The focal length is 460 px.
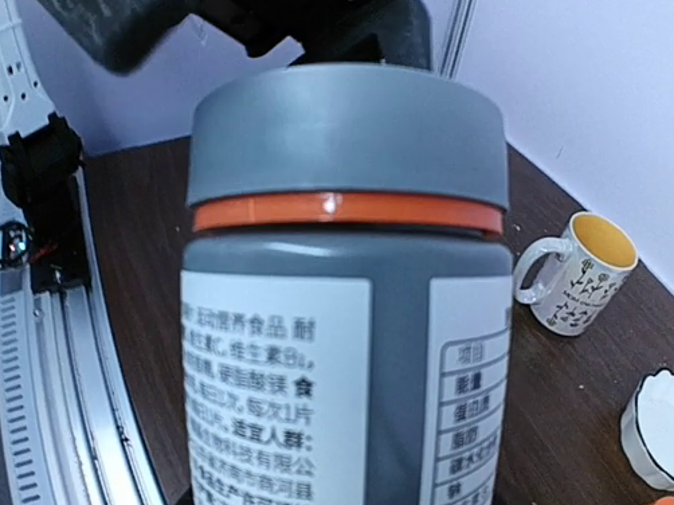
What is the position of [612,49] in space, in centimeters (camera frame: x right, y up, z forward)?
(43.4, 32.1, 57.8)

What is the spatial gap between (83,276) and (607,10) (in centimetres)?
81.5

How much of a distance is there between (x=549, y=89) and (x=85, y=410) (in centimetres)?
81.7

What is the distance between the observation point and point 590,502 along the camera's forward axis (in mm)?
336

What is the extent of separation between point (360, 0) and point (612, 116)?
2.153 ft

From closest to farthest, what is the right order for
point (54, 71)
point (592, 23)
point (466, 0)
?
point (54, 71), point (592, 23), point (466, 0)

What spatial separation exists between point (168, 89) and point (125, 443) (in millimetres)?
531

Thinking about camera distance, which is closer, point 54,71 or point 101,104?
point 54,71

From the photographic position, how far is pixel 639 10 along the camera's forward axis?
514mm

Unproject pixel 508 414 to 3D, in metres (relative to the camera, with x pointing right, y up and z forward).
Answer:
(0.165, -0.155, 0.400)

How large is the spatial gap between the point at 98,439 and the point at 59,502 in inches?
2.59

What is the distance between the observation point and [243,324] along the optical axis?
52 mm

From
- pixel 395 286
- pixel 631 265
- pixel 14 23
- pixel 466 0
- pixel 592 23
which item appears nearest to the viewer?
pixel 395 286

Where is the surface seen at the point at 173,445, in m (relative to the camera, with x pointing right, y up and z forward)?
(-0.135, -0.159, 0.337)

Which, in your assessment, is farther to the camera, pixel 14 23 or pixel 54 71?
pixel 54 71

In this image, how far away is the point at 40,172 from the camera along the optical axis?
0.379 meters

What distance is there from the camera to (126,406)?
35.3 cm

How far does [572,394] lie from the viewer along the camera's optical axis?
0.422 m

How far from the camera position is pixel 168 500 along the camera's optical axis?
11.92 inches

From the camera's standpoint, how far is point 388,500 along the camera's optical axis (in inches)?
1.99

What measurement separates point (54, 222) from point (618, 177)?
803 millimetres

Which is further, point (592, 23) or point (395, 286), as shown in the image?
point (592, 23)

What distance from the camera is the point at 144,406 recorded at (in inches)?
14.04
